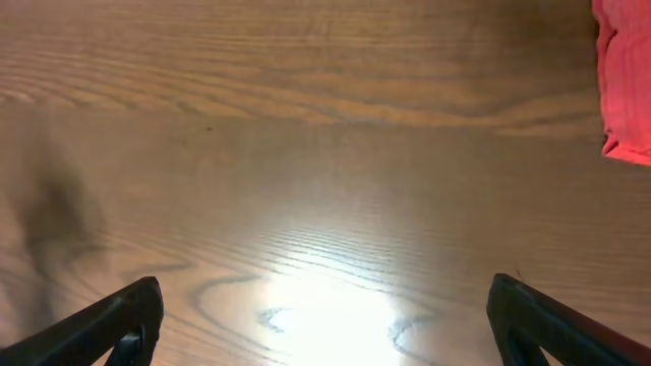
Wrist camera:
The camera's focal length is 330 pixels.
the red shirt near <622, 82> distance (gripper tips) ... 32.8 cm
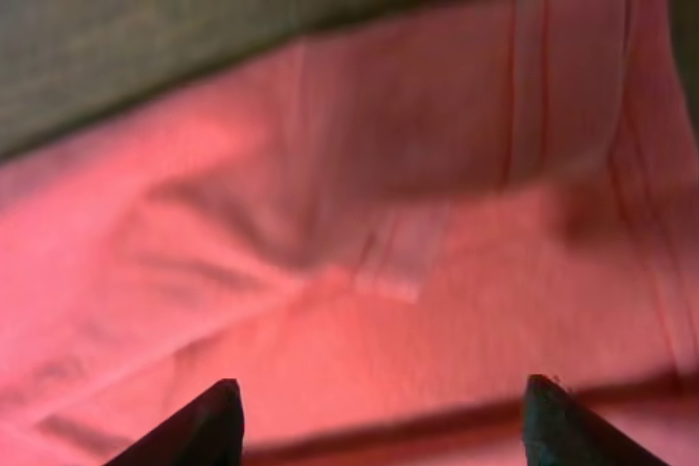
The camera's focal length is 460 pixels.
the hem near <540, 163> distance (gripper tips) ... 7.3 cm
